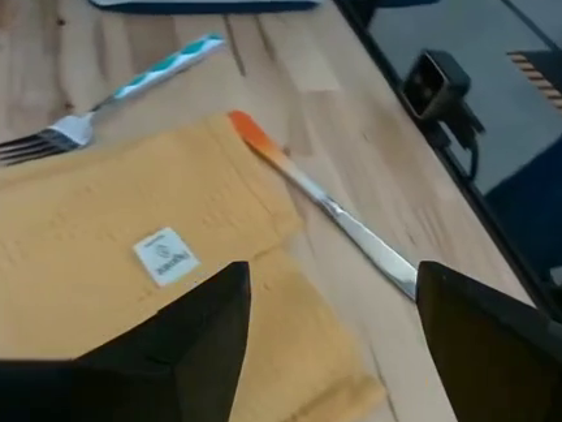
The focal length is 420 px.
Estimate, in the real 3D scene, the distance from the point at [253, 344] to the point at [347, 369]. roughly 55 mm
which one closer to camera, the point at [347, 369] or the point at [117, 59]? the point at [347, 369]
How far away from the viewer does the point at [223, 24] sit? roughly 417 mm
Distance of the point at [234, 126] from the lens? roughly 324 mm
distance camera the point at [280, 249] roughly 271 mm
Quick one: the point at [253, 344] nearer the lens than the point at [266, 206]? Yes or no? yes
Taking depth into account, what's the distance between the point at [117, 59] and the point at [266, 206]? roughly 190 mm
